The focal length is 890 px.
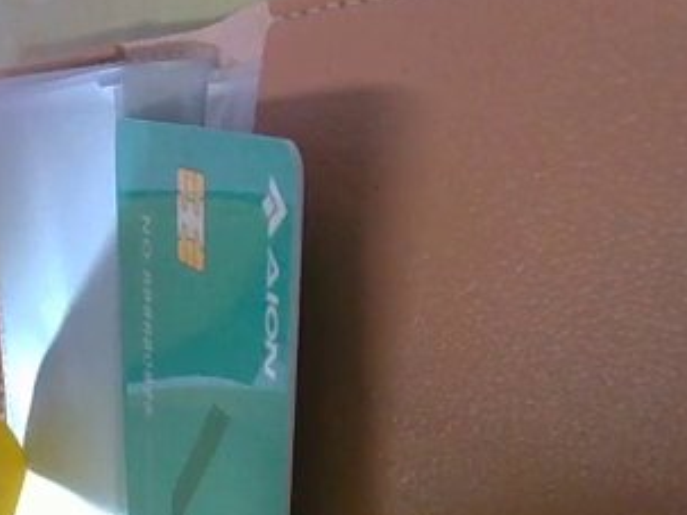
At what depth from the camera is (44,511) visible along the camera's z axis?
0.15 metres

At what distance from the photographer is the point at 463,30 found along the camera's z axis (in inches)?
3.23

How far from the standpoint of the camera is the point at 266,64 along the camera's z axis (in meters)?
0.10

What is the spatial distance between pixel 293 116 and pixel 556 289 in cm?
3.8

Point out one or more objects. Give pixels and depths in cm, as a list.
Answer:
- card holder (592,336): 7.3 cm

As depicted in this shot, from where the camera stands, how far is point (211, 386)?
0.10 metres

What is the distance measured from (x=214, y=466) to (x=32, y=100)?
0.07 metres

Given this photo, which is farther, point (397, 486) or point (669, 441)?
point (397, 486)

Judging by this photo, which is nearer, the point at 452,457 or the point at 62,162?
the point at 452,457

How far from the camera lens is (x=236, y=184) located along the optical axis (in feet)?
0.31

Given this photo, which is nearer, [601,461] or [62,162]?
[601,461]

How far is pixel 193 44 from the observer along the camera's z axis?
123mm

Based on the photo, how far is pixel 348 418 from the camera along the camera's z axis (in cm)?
9.5

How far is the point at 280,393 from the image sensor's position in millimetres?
92

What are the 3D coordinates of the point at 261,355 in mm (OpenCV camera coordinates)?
(-9, 10, 94)

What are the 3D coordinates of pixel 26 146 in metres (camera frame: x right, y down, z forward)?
(-0.051, -0.018, 0.140)

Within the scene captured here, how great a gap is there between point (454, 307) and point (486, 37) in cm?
2.4

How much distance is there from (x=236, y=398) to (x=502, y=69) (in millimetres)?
44
